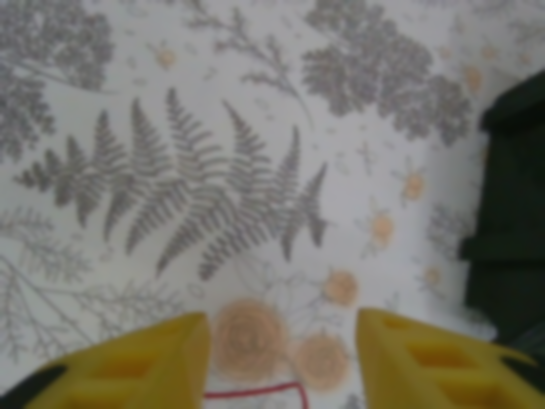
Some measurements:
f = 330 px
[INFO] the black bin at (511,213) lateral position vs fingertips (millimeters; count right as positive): +131
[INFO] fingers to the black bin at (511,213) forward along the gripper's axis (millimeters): 96
